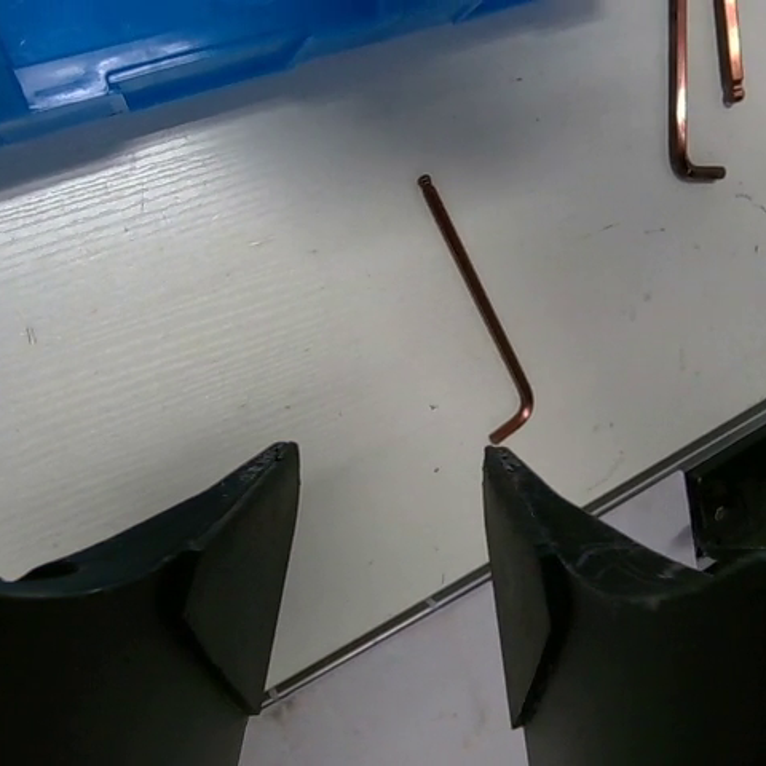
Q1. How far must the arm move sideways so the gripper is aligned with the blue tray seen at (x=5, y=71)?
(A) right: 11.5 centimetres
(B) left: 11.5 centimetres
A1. B

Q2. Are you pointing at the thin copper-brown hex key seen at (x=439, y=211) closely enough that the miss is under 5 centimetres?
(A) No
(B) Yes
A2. A

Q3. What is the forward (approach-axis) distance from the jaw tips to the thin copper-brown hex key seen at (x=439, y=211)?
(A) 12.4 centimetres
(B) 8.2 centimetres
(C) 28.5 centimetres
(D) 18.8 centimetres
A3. D

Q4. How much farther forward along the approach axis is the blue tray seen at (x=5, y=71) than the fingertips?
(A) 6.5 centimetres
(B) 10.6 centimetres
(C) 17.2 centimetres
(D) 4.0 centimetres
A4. B

